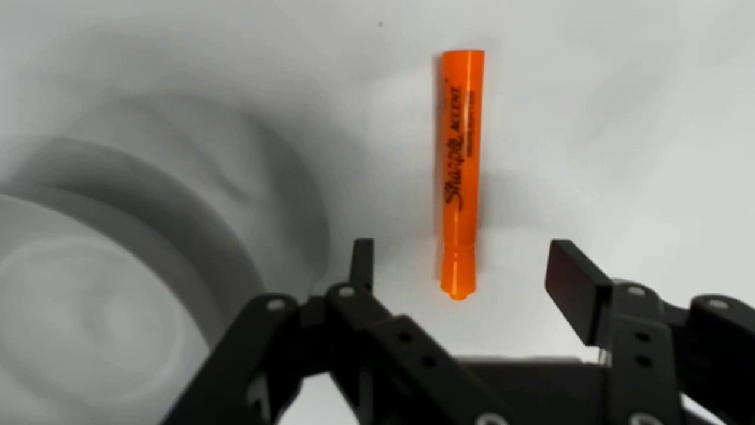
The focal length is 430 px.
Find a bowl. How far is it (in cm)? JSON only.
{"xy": [89, 319], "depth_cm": 21.5}
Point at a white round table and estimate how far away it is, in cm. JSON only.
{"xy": [660, 154], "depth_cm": 21.9}
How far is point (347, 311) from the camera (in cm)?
11.2
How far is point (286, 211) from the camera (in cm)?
21.1
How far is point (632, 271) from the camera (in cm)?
23.7
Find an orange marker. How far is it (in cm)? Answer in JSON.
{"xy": [463, 172], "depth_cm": 19.8}
